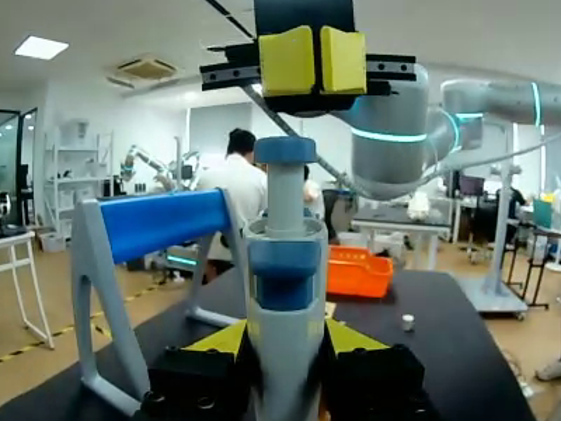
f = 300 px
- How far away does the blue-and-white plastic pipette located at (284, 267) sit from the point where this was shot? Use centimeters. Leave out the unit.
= 8.4
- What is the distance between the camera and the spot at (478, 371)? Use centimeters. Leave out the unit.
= 35.9
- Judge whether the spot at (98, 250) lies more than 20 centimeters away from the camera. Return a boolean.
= True
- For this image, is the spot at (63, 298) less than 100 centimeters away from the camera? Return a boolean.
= False
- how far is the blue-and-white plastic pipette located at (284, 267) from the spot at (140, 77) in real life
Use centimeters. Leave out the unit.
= 492.9
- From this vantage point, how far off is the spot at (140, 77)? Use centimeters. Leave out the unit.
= 397.2
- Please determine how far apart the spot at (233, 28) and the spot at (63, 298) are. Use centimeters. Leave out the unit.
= 314.3
